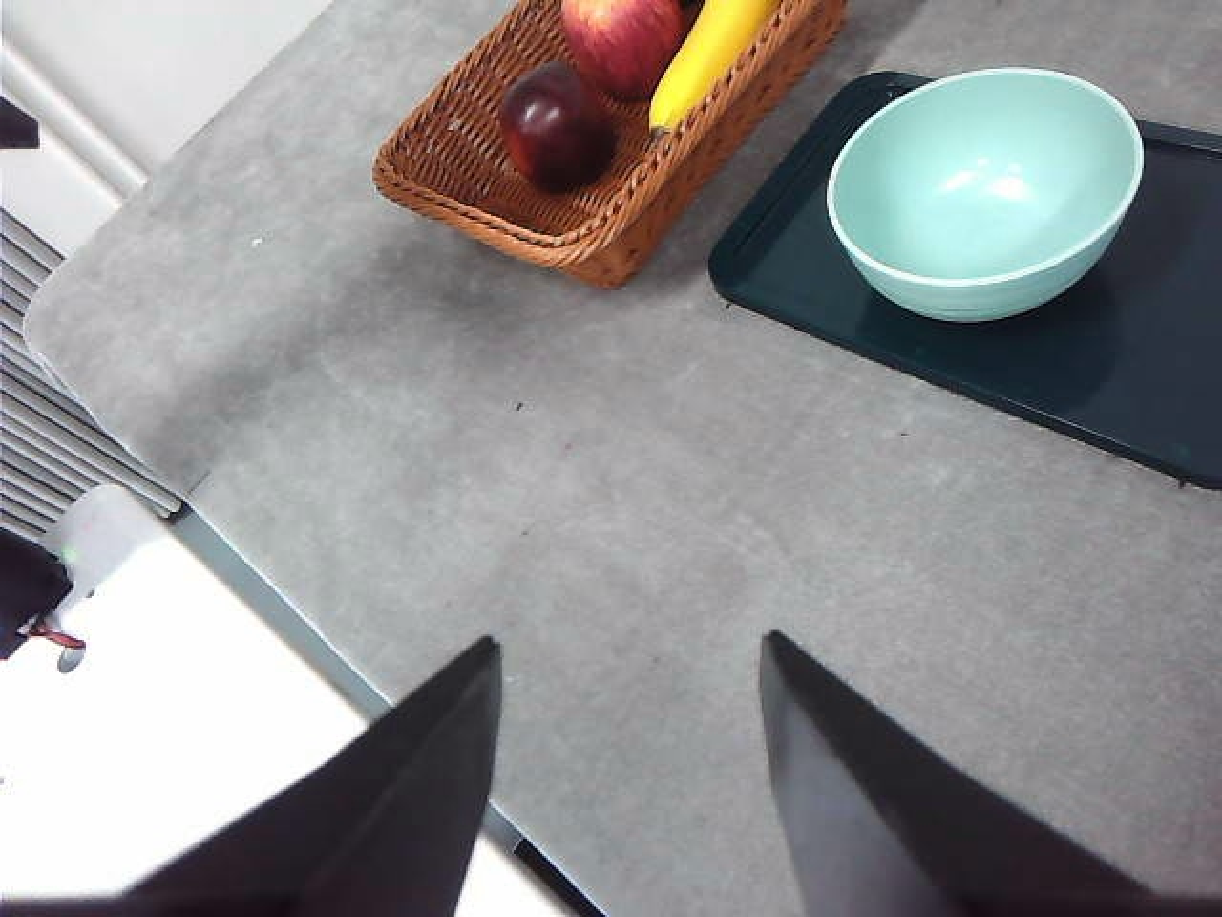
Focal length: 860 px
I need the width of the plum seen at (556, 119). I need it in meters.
0.060 m
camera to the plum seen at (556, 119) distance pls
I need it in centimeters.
48.0 cm
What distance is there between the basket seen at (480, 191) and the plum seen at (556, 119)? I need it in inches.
3.4 in
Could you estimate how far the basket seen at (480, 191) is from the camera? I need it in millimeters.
544 mm
